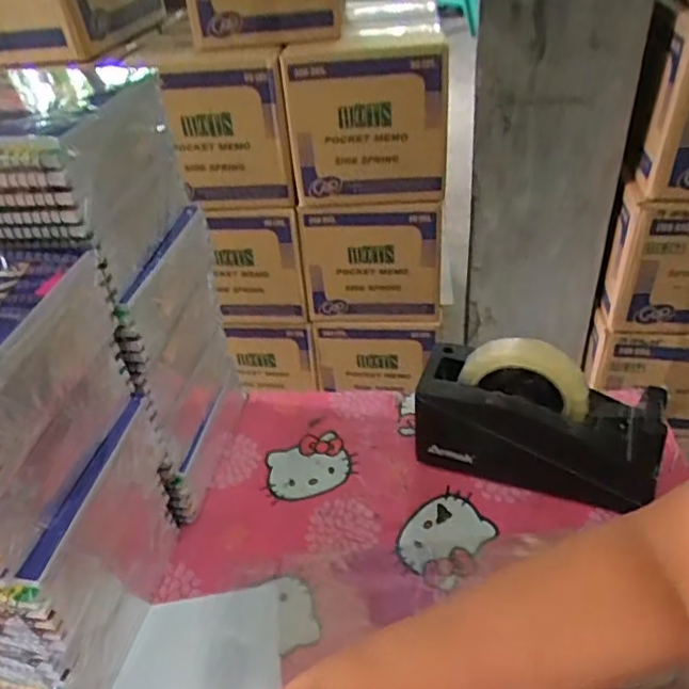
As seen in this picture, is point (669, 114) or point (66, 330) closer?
point (66, 330)

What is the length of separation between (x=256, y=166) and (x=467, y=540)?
94.8 cm

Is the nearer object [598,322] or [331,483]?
[331,483]

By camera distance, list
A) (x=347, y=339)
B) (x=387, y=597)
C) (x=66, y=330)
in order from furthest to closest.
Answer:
(x=347, y=339) > (x=387, y=597) > (x=66, y=330)

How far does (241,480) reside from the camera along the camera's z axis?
1.930 feet

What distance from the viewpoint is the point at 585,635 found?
0.319 metres

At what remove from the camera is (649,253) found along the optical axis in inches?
47.03

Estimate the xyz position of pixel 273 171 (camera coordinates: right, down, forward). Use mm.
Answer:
(-144, -352, 1258)

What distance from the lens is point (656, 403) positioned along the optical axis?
1.645ft

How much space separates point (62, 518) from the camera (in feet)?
1.195

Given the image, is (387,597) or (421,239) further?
(421,239)

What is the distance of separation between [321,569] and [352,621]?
0.172 feet

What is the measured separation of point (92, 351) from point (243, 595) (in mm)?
234

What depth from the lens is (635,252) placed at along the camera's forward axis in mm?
1199

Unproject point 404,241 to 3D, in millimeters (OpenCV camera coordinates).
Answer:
(128, -218, 1312)

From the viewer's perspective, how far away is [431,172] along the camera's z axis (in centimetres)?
123.3

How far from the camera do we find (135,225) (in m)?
0.447

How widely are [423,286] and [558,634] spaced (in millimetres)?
1121

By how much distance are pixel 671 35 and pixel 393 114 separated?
0.479m

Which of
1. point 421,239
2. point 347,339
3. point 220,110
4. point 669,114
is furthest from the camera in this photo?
point 347,339

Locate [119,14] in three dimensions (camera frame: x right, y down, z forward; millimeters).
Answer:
(-484, -711, 1334)

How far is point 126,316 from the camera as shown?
422 millimetres

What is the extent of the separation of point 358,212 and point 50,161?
3.179 ft
